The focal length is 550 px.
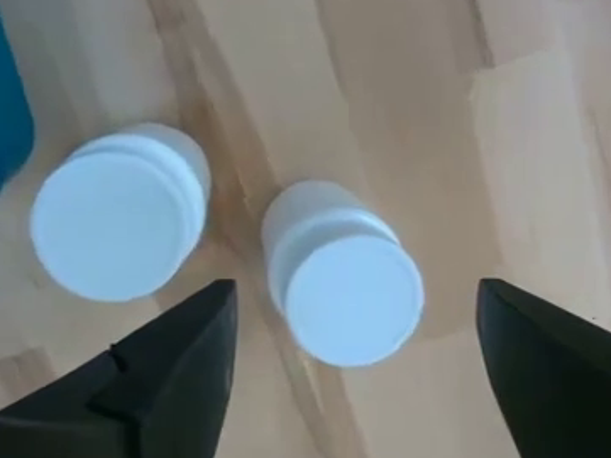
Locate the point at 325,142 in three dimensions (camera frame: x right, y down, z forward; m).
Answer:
(0.008, -0.032, 0.201)

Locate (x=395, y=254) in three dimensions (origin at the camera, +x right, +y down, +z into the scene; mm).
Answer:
(22, 6, 137)

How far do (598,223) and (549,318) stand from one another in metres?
0.16

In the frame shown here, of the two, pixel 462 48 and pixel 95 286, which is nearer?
pixel 95 286

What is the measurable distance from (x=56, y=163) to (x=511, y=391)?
16.3 centimetres

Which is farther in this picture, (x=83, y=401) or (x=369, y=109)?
(x=369, y=109)

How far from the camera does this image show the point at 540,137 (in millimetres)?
211

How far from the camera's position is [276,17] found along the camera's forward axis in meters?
0.19

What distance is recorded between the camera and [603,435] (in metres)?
0.07

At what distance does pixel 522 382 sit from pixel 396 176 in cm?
12.8

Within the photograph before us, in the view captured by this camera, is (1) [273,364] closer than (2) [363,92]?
No

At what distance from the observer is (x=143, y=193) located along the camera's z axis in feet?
0.42

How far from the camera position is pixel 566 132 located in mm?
212

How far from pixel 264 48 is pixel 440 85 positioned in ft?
0.22

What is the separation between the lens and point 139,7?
0.594 feet

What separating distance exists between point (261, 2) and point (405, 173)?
0.08 metres

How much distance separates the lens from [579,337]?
7.7cm

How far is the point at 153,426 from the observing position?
0.216 ft

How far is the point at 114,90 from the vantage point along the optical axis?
0.611 feet

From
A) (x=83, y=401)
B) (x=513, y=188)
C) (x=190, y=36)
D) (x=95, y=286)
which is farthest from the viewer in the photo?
(x=513, y=188)

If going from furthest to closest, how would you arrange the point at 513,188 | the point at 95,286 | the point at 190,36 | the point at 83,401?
the point at 513,188
the point at 190,36
the point at 95,286
the point at 83,401

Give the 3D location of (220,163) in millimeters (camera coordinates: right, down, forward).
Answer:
(-30, -24, 197)
